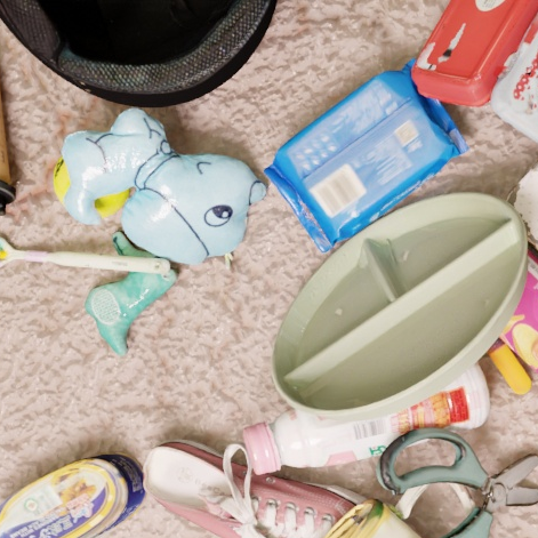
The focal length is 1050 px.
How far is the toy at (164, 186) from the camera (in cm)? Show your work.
Opposite edges: (62, 143), (245, 234)
Actual span ≈ 17.2 cm
Span in pixels = √((245 - 62)² + (234 - 143)²) = 204 px
Distance = focal length · actual span / span in pixels = 1050 · 17.2 / 204 = 88.5 cm
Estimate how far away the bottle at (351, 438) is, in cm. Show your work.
Opposite edges: (245, 454), (489, 393)
Actual span ≈ 20.5 cm
Span in pixels = √((489 - 245)² + (454 - 393)²) = 252 px
Distance = focal length · actual span / span in pixels = 1050 · 20.5 / 252 = 85.4 cm
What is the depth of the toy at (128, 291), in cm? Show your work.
Opposite edges: (167, 261), (108, 345)
Actual span ≈ 9.2 cm
Span in pixels = √((167 - 108)² + (345 - 261)²) = 103 px
Distance = focal length · actual span / span in pixels = 1050 · 9.2 / 103 = 93.8 cm
